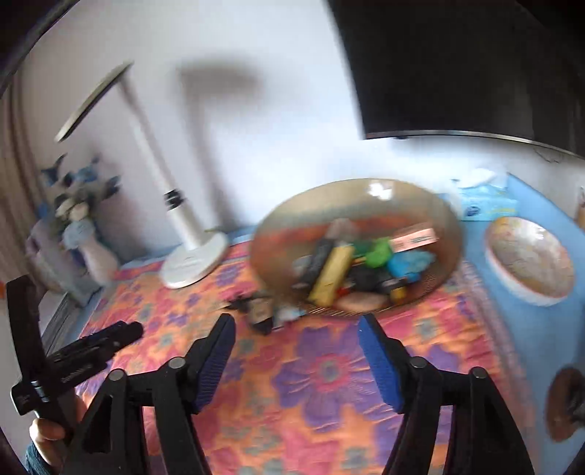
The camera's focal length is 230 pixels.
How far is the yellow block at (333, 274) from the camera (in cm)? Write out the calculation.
Real size ≈ 2.9 cm
Edges: (322, 269), (343, 280)
Size in the image = √((343 - 322)² + (280 - 269)²) = 24 px
Depth = focal length × real size / size in the image = 230 × 2.9 / 24 = 27.8 cm
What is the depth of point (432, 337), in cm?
19.4
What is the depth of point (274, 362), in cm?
22.6
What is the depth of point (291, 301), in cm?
21.6
